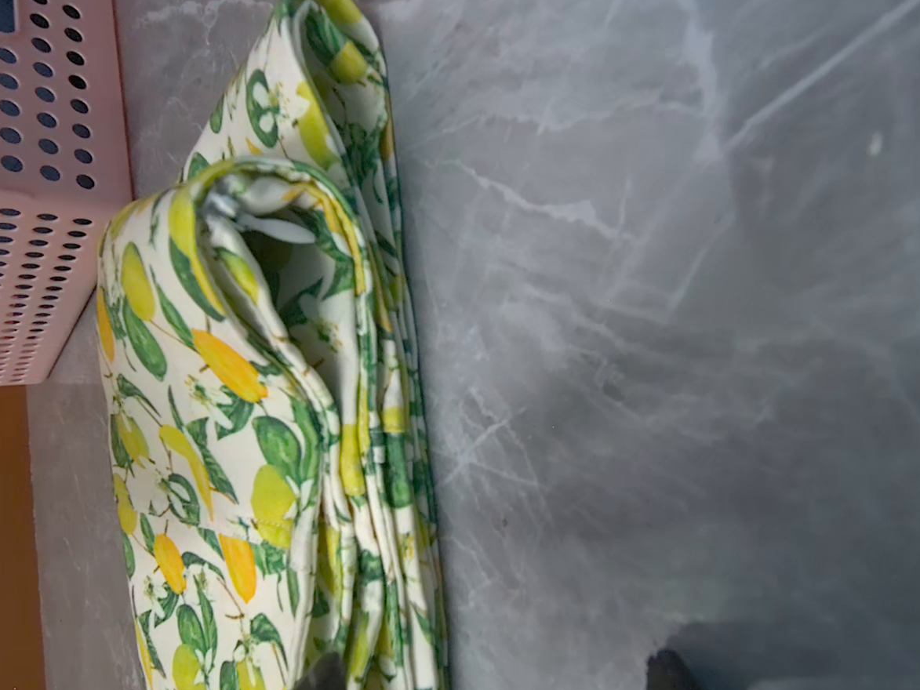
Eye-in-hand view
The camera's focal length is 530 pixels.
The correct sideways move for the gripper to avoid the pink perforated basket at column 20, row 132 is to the right.
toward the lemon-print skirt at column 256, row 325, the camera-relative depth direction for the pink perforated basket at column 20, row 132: closer
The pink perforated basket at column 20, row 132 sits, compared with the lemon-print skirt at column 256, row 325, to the left in the photo.
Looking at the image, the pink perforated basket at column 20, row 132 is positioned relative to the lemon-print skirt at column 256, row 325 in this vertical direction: up.
